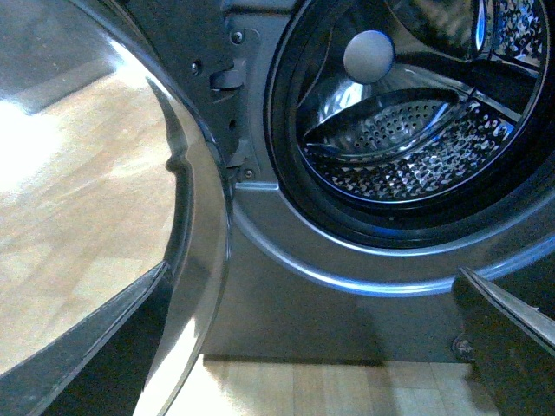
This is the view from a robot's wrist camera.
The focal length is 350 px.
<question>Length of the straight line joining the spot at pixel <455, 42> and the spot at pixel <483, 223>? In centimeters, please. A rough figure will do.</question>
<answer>Approximately 48 cm.</answer>
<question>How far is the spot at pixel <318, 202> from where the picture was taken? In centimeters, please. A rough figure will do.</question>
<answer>Around 46 cm.</answer>
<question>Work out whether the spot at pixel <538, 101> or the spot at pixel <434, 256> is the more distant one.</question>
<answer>The more distant is the spot at pixel <434, 256>.</answer>
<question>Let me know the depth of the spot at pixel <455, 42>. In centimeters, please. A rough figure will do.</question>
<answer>It's 74 cm away.</answer>
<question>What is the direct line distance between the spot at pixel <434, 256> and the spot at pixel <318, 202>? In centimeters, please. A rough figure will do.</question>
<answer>19 cm or so.</answer>
